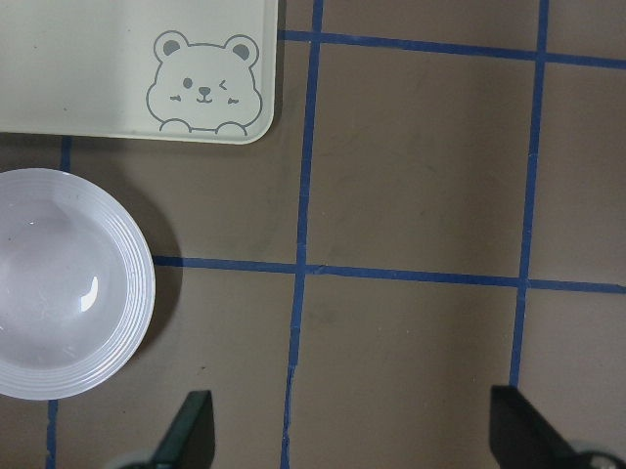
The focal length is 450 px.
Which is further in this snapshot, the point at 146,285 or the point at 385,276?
the point at 385,276

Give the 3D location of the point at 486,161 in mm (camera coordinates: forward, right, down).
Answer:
(481, 179, -74)

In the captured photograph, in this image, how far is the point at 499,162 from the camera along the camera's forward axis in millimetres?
482

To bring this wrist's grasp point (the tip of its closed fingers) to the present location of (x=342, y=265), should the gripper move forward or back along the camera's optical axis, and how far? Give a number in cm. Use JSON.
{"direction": "forward", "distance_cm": 31.9}

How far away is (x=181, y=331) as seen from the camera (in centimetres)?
47.4

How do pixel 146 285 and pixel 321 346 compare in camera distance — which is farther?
pixel 321 346

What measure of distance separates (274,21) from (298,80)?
64 millimetres

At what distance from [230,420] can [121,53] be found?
39.7cm

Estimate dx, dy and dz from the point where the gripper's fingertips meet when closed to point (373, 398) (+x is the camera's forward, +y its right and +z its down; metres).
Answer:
(0.327, 0.048, 0.120)

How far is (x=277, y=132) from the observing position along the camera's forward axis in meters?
0.469

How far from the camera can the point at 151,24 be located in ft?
1.500

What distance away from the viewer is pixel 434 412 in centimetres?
49.1

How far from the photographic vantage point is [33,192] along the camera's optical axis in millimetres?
436

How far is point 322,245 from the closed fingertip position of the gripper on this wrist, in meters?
0.321

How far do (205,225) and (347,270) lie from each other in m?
0.156

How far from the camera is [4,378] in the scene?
0.441 metres

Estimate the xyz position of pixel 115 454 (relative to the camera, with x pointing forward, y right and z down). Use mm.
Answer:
(476, -215, 237)

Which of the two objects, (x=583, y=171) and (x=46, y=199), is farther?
(x=583, y=171)

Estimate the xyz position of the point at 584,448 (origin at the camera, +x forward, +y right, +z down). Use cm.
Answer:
(50.0, 29.6, 24.3)

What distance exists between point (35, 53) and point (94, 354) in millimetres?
309

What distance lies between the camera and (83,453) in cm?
47.5

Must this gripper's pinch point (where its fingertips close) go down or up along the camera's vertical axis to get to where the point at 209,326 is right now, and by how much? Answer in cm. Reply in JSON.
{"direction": "down", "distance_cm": 4.0}

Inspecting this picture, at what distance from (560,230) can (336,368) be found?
28.4 centimetres

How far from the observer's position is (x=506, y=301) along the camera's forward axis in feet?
1.604

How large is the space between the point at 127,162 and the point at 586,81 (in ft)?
1.612
